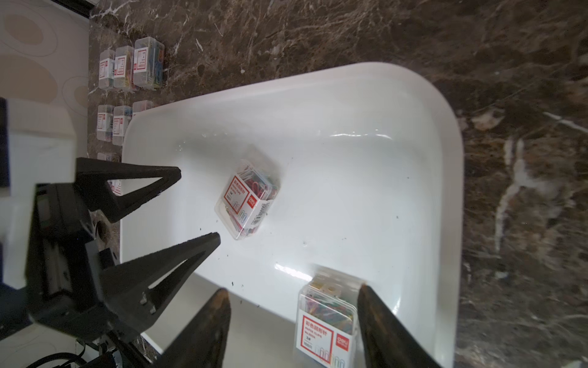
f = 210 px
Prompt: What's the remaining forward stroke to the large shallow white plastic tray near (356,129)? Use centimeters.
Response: 11.7 cm

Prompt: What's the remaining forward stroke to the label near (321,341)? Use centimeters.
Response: 3.6 cm

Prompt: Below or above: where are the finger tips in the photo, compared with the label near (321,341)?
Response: above

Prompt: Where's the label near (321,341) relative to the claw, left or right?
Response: right

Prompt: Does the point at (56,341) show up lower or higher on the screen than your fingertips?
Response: lower

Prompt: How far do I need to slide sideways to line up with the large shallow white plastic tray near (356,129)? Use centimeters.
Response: right: 5.3 cm

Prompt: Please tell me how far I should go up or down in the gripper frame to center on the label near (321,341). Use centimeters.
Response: down: 9.9 cm

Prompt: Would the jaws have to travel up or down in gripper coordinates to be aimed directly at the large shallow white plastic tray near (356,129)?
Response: up

